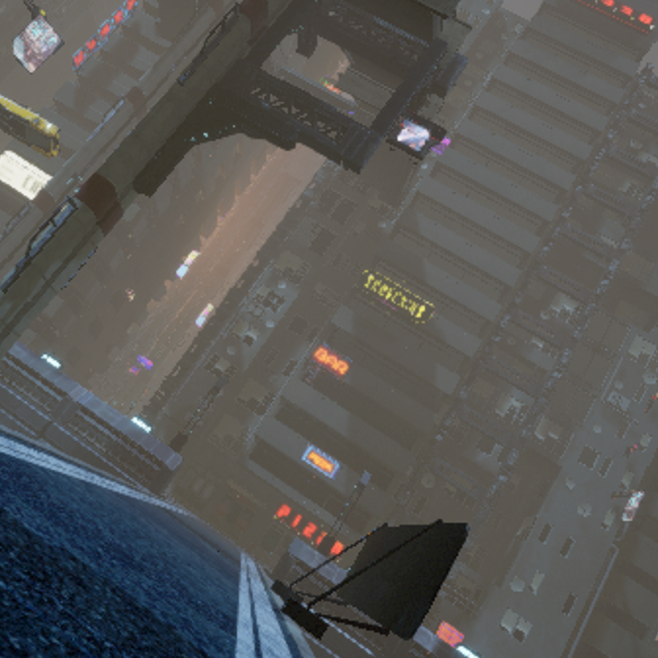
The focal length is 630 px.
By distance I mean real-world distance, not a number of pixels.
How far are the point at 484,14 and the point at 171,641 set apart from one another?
59400 millimetres

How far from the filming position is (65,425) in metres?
29.0

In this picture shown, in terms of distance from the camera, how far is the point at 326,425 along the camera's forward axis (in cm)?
4032

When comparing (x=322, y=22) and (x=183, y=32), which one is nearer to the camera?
(x=322, y=22)

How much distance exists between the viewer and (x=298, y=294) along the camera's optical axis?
44424mm

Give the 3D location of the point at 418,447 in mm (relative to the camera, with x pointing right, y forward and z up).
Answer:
(5652, 43531, -7911)

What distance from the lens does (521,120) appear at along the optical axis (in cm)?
4926

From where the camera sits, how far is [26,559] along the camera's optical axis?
292 cm

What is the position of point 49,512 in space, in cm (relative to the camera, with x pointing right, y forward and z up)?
(-214, 455, -140)

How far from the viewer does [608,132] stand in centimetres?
5095

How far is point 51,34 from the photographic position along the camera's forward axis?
2628 inches

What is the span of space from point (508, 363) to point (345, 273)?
1325 centimetres

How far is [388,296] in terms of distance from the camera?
43083 millimetres

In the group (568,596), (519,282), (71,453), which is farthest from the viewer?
(519,282)

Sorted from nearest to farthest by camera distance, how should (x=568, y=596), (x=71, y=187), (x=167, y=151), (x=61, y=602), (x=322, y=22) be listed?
1. (x=61, y=602)
2. (x=167, y=151)
3. (x=322, y=22)
4. (x=71, y=187)
5. (x=568, y=596)

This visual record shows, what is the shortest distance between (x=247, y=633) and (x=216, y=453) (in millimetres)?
36765

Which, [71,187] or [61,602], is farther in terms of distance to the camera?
[71,187]

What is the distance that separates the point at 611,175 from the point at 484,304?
1760 cm

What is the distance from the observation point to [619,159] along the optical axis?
5049 centimetres

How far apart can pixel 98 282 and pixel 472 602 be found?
33588mm

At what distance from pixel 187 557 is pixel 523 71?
51.3m

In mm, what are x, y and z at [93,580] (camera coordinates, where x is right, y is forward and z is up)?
(-1367, 3477, -1447)

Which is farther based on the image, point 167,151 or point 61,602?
point 167,151
